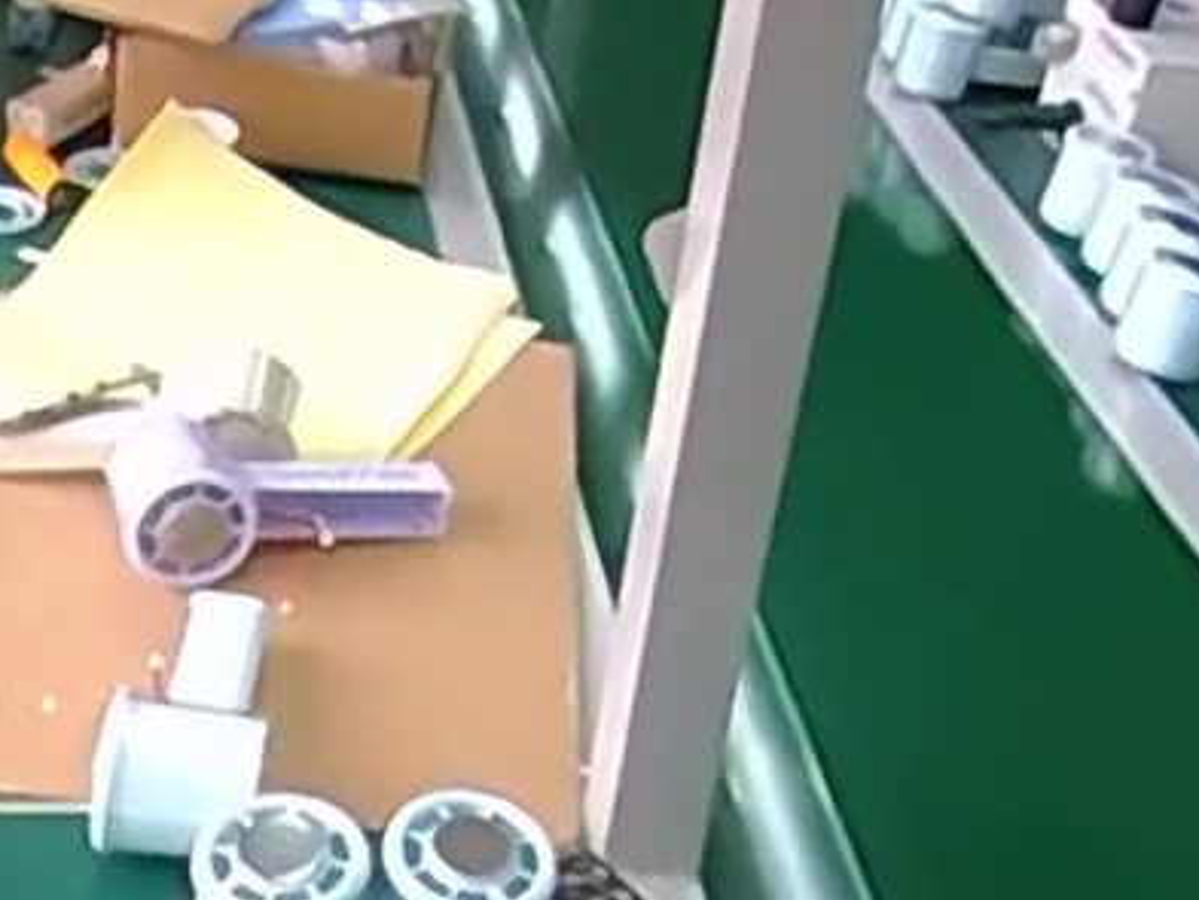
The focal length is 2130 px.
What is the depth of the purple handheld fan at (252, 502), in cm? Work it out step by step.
Edge pixels: (104, 471), (446, 532)
True span ≈ 15.1 cm
Apparent span = sqrt((446 - 104)^2 + (532 - 471)^2) = 347 px
Distance from the camera = focal length * true span / apparent span = 2130 * 15.1 / 347 = 92.7 cm
